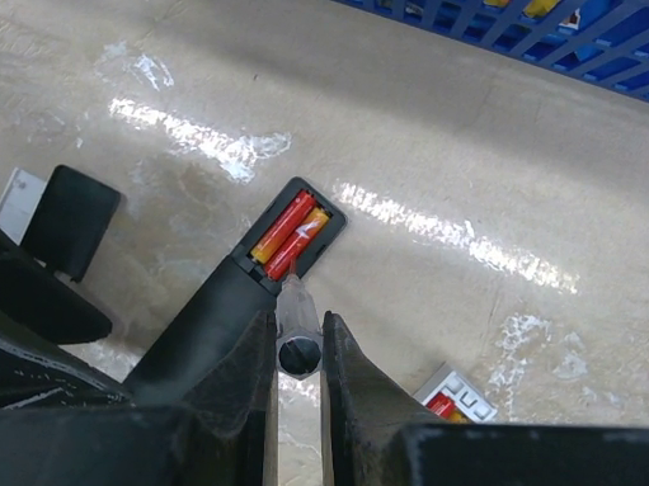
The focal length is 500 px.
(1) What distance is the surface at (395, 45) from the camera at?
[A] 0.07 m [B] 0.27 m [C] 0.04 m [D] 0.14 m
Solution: B
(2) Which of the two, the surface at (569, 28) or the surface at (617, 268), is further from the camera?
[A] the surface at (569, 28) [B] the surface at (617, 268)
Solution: B
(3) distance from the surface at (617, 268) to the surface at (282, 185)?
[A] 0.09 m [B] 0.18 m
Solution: B
